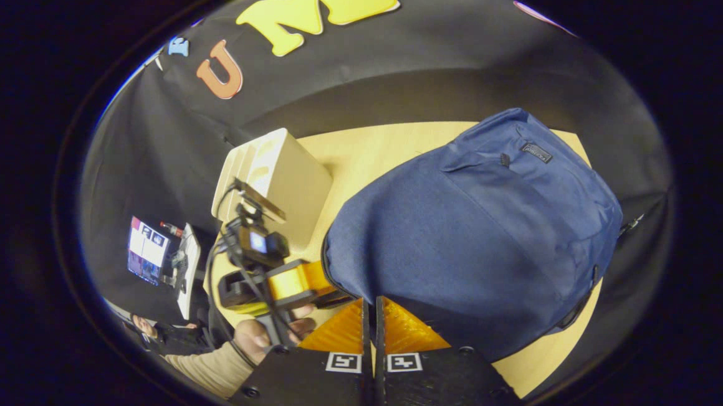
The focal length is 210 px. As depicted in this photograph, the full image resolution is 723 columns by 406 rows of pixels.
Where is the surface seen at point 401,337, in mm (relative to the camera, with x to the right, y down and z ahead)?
(20, 76, 80)

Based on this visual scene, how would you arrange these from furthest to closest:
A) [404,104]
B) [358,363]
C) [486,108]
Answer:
[404,104]
[486,108]
[358,363]

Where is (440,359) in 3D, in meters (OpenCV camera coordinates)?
(0.032, 0.070, 0.054)

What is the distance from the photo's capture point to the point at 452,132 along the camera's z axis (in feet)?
1.283

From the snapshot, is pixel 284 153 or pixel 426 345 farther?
pixel 284 153

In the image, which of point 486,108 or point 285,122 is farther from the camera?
point 285,122

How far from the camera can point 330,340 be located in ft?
0.256

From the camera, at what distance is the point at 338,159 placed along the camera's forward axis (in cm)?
52.3

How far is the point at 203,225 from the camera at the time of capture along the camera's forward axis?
3.216 feet

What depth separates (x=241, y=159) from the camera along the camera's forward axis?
1.682 ft

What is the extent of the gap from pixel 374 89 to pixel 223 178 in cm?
47.7

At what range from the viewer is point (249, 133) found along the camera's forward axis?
2.042 ft

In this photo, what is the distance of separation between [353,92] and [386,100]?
0.080m

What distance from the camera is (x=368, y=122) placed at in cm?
51.4

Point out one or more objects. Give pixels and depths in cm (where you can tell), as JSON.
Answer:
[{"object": "lit monitor", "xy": [146, 250]}, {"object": "cream bookshelf", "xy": [274, 178], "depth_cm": 32.3}, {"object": "table", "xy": [374, 147], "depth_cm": 48.2}, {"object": "black cloth wall", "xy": [411, 65]}, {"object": "seated person", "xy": [162, 333]}, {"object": "bag", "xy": [474, 234]}]

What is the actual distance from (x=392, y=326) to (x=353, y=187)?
0.374 m

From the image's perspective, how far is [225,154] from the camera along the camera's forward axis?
2.227 ft

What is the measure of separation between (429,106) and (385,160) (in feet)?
0.565
